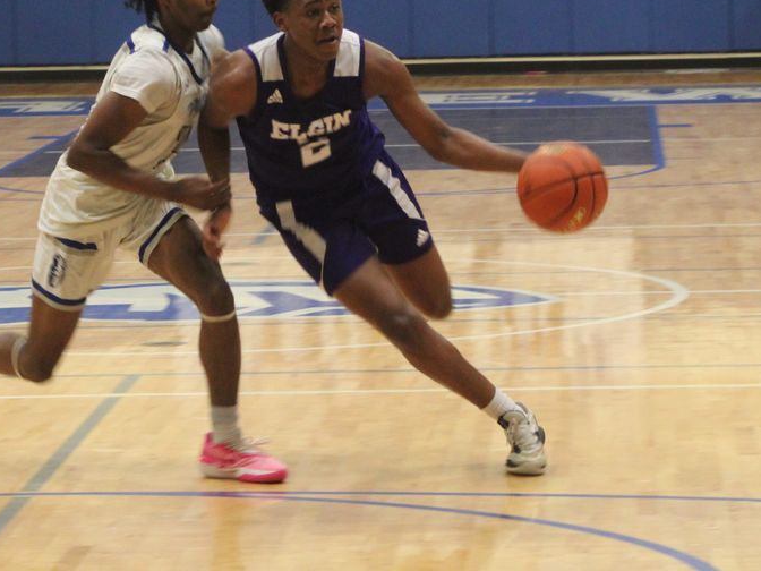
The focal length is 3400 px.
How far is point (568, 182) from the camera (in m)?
9.207
